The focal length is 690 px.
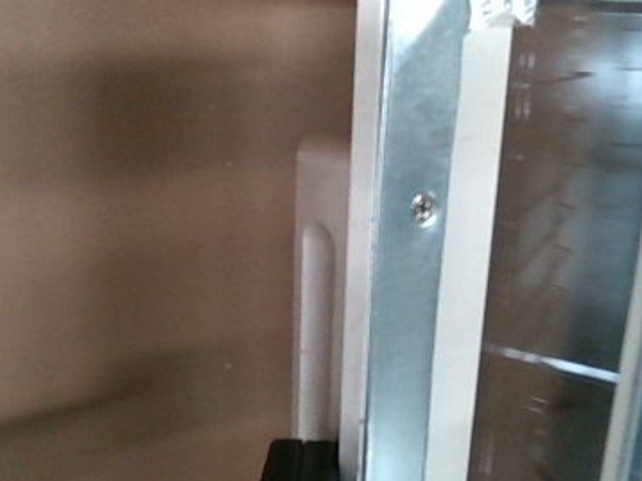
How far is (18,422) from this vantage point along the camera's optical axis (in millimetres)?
195

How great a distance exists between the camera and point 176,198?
0.20 metres

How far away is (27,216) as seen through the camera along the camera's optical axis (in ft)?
0.60

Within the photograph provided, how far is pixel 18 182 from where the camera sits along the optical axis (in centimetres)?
17.9

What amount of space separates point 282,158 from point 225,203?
22mm

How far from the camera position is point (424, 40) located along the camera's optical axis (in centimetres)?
12.0

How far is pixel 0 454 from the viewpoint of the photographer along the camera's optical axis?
195mm

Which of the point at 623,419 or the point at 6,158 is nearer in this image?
the point at 6,158

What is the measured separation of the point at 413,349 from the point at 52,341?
10.9 cm

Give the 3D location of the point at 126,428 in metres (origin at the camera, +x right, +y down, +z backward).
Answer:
(-0.058, 0.056, -0.210)

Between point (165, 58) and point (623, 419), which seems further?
point (623, 419)

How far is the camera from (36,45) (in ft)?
0.57

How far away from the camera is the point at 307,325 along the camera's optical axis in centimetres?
15.6

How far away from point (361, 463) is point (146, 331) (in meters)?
0.09

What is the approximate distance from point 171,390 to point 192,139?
7.6cm

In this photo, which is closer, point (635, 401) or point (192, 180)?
point (192, 180)

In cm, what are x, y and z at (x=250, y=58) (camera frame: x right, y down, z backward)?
(-2.0, -5.2, -19.8)

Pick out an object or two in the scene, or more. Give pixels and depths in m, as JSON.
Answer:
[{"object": "handle", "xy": [316, 286], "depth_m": 0.153}]
